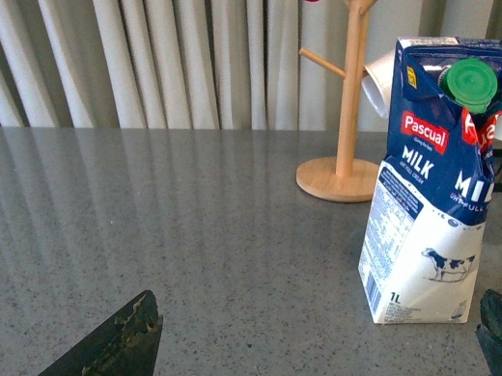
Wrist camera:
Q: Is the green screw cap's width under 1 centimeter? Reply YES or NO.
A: NO
